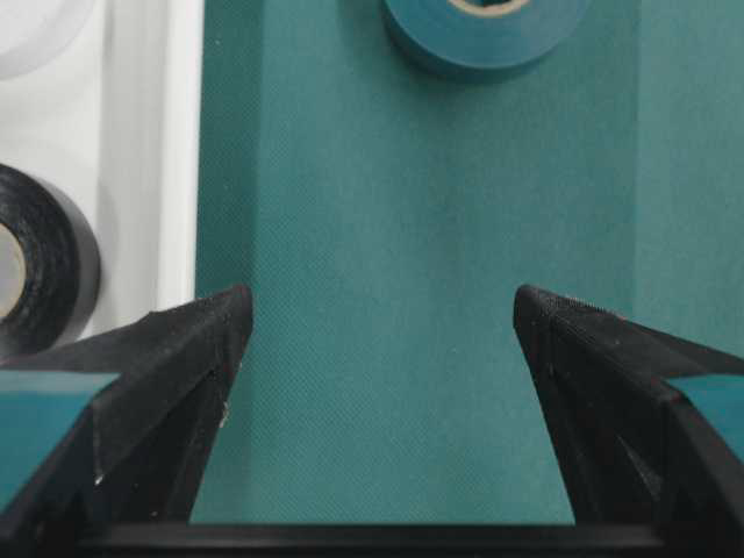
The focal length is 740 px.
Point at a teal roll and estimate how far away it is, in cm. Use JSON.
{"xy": [466, 40], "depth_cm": 23.5}
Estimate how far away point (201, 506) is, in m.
0.242
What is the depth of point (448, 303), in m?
0.248
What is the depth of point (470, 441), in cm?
24.5
